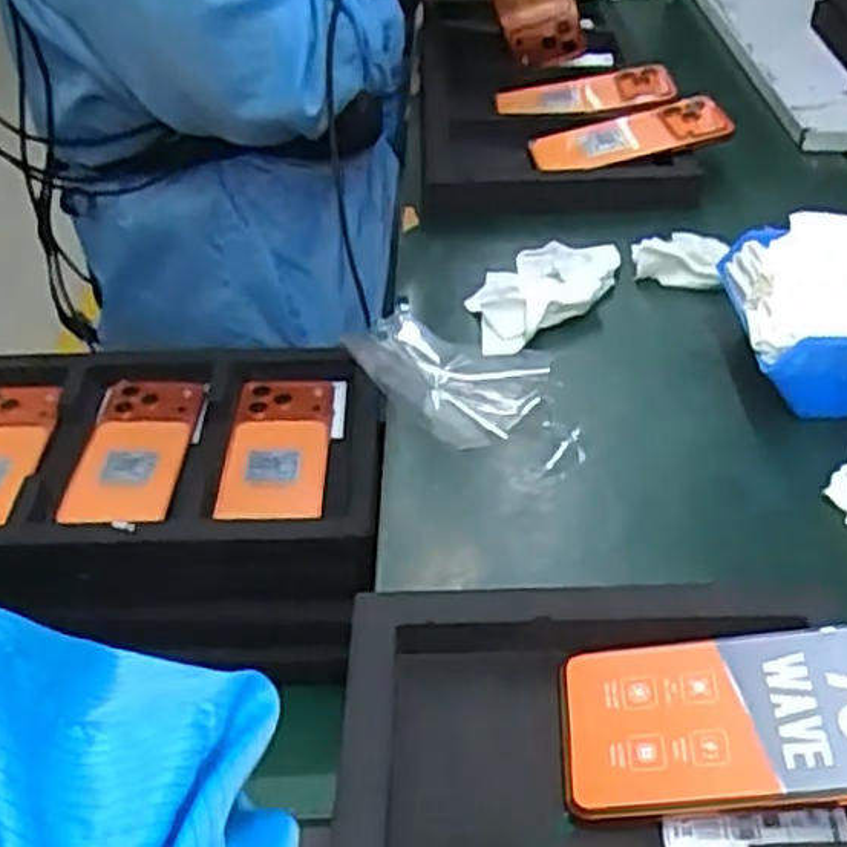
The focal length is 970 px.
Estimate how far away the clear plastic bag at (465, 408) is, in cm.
60.3
